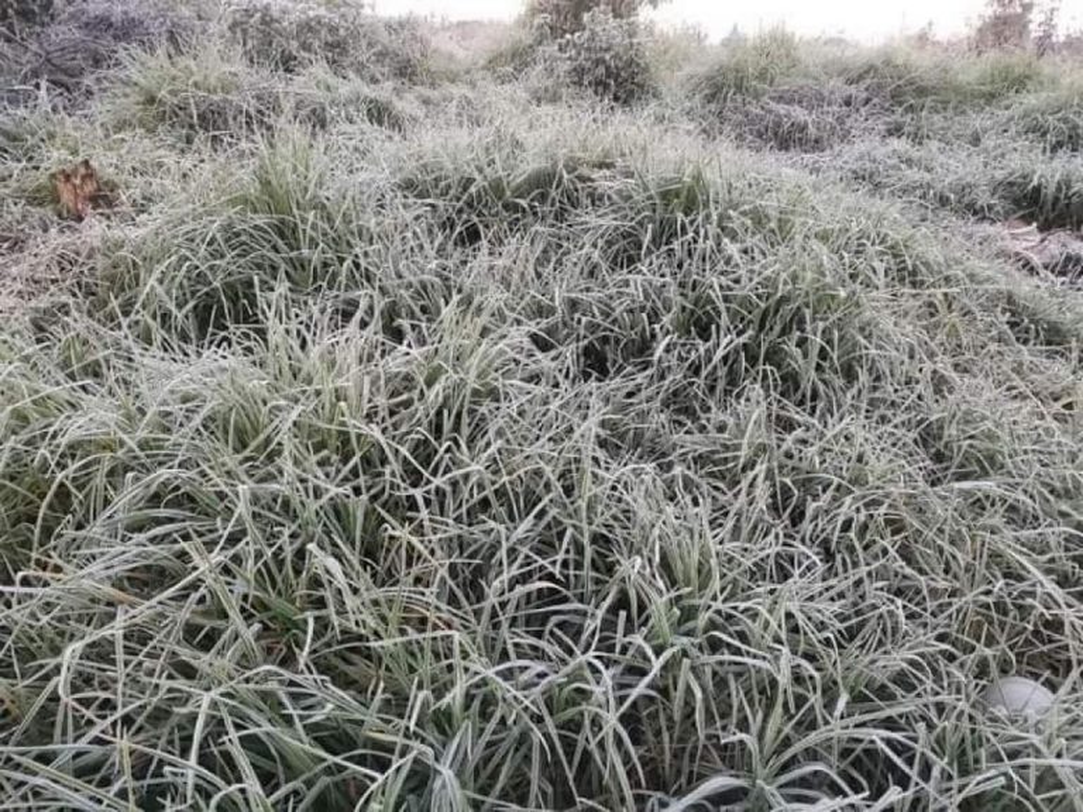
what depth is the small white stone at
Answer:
164 cm
